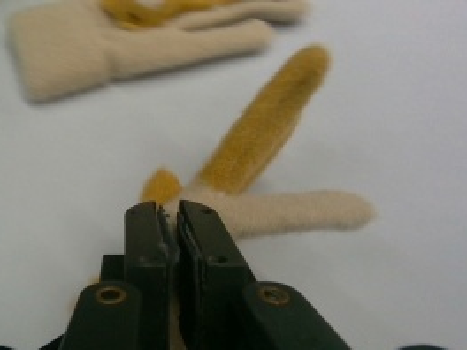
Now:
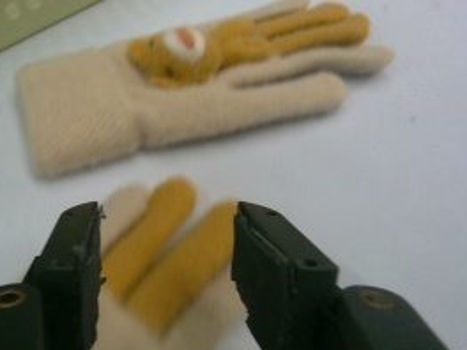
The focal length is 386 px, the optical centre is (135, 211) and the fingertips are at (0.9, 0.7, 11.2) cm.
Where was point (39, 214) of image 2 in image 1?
[36, 134]
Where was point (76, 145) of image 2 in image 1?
[61, 76]
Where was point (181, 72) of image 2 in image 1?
[143, 17]
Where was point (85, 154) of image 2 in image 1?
[68, 83]
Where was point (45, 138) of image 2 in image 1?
[34, 70]
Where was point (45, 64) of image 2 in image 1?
[33, 10]
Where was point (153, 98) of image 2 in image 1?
[120, 38]
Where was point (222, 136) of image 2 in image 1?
[176, 69]
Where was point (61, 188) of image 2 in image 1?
[50, 111]
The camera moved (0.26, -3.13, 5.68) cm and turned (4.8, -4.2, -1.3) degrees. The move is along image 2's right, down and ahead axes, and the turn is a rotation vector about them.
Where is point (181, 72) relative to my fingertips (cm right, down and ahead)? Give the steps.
Same point in image 1: (143, 17)
Lens distortion: small, but the point shifts too little to triangulate reliably
Depth ≈ 19.0 cm
Right of the camera = (x - centre x) × depth / focal length = (181 - 135) × 19.0 / 386 = 2.3 cm
Down from the camera = (y - centre y) × depth / focal length = (72 - 211) × 19.0 / 386 = -6.8 cm
Offset = (right, down, depth) - fingertips = (2.3, -6.8, 19.0) - (0.9, 0.7, 11.2) = (1.4, -7.5, 7.8) cm
Is that point where the fingertips would close? no
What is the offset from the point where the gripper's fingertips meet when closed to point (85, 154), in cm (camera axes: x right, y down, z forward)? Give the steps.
Same point in image 1: (68, 83)
Lens distortion: small
Without the rotation = (68, 83) rotated by (-4.8, 4.2, 1.3) degrees = (101, 118)
Disparity in y = 118 - 154 = -36 px
Pixels from centre = 118 - 211 = -93 px
Depth = (focal length × move down - pixels from centre × move ahead) / disparity = (386 × (-3.13) - (-93) × 5.68) / (-36) = (-1208.18 - (-528.24)) / (-36) = -679.94 / (-36) = 18.9 cm
Right of the camera = (x - centre x) × depth / focal length = (85 - 135) × 18.9 / 386 = -2.4 cm
Down from the camera = (y - centre y) × depth / focal length = (154 - 211) × 18.9 / 386 = -2.8 cm
Offset = (right, down, depth) - fingertips = (-2.4, -2.8, 18.9) - (0.9, 0.7, 11.2) = (-3.3, -3.5, 7.7) cm
Is that point where the fingertips would close? no
